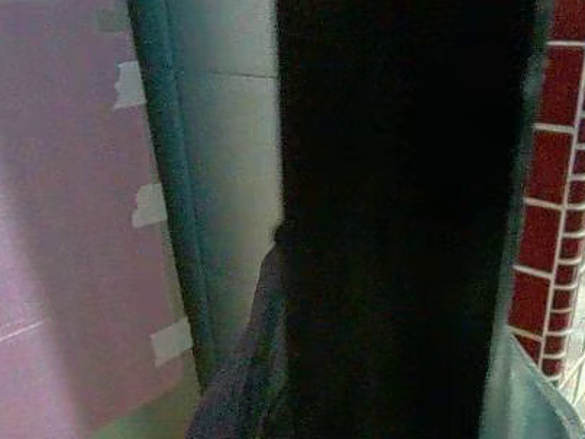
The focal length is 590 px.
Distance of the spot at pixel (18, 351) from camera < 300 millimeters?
No
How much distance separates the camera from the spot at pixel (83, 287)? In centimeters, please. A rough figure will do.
50 centimeters
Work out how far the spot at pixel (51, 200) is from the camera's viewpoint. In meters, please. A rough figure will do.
0.47 meters
